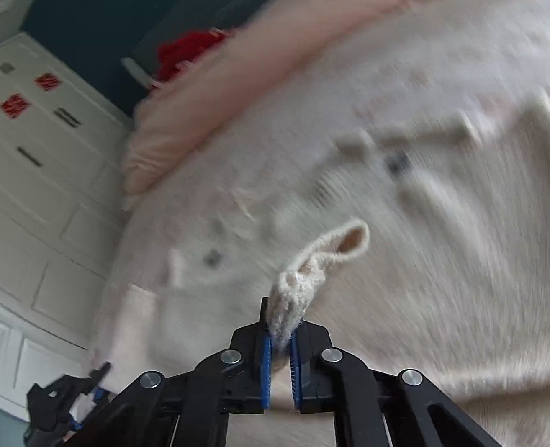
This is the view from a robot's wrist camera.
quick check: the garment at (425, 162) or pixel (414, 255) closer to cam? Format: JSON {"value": "pixel (414, 255)"}
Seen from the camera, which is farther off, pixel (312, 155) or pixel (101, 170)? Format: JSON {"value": "pixel (101, 170)"}
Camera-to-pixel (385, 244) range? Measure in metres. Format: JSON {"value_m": 0.170}
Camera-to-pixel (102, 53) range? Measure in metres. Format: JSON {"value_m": 1.231}
